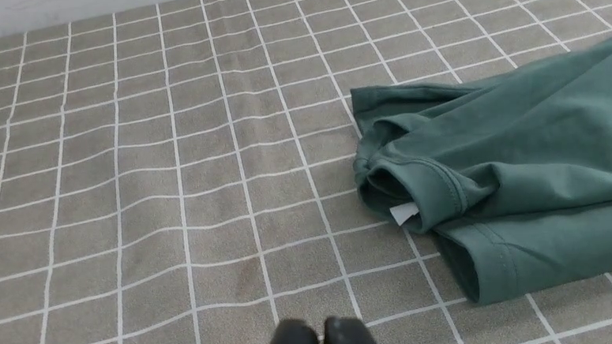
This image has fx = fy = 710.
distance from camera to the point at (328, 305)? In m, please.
Depth: 0.426 m.
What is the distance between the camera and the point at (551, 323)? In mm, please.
Depth: 392 mm.
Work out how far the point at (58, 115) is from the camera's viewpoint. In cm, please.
Estimated at 64.3 cm.
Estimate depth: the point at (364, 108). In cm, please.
Maybe 55.1 cm.
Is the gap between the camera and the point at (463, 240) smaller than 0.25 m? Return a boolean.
false
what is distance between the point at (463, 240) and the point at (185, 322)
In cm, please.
17.3 cm
